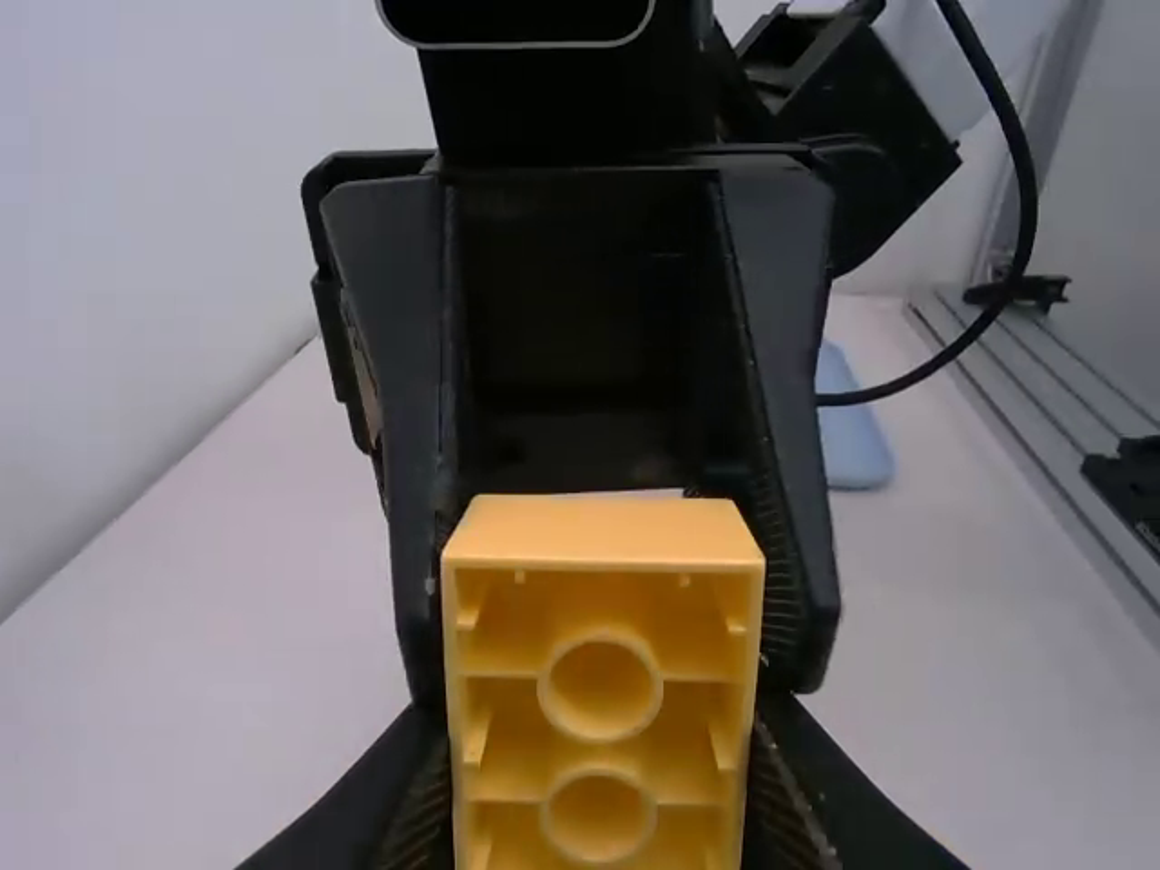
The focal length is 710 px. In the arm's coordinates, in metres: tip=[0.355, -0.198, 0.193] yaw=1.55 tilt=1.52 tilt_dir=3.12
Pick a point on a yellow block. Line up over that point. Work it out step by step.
Yellow block: at (604, 698)
Going straight down, the gripper lands at: (599, 698)
Offset right in the picture ≈ 0.001 m
Offset up in the picture ≈ -0.012 m
Picture right, in the arm's axes = (cos(yaw), sin(yaw)) = (cos(1.55), sin(1.55)) = (0.021, 1.000)
Picture up, in the arm's axes = (-sin(yaw), cos(yaw)) = (-1.000, 0.021)
Move = offset right × picture right + offset up × picture up = 0.001 × (0.021, 1.000) + (-0.012) × (-1.000, 0.021) = (0.012, 0.001) m
New position = tip + move = (0.355, -0.198) + (0.012, 0.001) = (0.367, -0.197) m
Length of the move = √(0.012² + 0.001²) = 0.012 m
Lined up before moving (within 0.02 m)? 0.012 < 0.02, so yes
